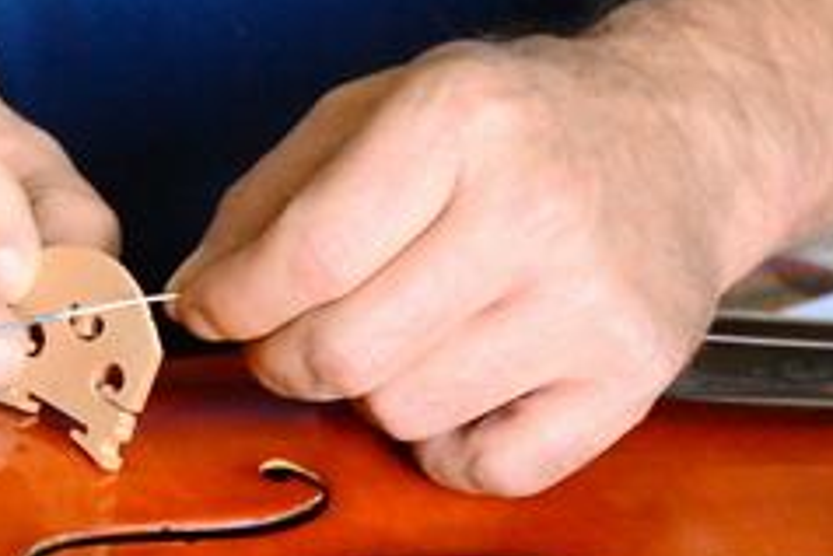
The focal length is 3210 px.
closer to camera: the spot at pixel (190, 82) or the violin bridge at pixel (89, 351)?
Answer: The violin bridge at pixel (89, 351).
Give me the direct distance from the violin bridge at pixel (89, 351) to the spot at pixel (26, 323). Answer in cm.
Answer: 1.2 centimetres.
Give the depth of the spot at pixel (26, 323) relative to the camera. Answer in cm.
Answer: 54.2 centimetres.
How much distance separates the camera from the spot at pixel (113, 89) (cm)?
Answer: 71.5 centimetres.
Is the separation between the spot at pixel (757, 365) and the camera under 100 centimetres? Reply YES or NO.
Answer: YES.
